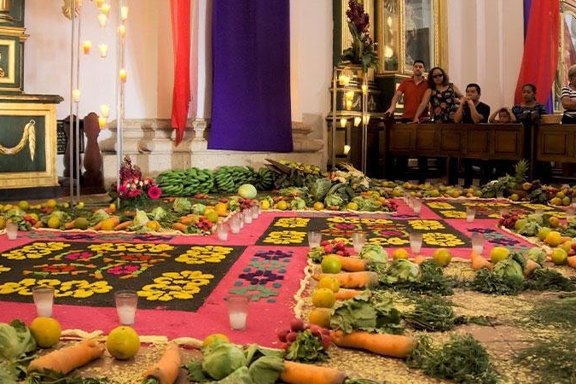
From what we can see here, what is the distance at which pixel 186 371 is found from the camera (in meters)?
2.38

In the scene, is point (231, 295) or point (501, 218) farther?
point (501, 218)

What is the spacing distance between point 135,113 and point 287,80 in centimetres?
214

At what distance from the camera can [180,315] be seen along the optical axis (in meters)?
3.05

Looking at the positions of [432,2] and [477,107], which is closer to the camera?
[477,107]

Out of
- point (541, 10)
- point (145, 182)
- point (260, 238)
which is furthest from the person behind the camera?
point (541, 10)

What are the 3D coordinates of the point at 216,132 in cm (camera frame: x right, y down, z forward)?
(-94, -78, 914)

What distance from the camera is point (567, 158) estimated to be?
8.32m

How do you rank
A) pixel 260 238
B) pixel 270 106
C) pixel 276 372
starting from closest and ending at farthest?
1. pixel 276 372
2. pixel 260 238
3. pixel 270 106

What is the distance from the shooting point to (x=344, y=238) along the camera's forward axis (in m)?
4.92

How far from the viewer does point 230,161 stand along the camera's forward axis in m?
9.34

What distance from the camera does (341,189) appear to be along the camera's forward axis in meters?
7.30

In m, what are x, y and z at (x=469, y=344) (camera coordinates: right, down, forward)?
(0.64, 0.54, 2.44)

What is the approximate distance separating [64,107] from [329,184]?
129 inches

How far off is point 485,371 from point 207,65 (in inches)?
299

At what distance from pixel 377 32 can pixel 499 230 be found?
7.29 metres

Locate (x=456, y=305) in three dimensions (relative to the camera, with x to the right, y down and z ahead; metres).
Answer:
(0.77, 0.52, 3.19)

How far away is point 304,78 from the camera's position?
11.2 metres

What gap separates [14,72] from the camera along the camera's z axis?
7.28m

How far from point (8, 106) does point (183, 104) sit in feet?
7.29

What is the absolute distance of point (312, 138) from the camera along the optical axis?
1120cm

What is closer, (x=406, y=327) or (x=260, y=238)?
(x=406, y=327)

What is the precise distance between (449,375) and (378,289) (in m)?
1.22
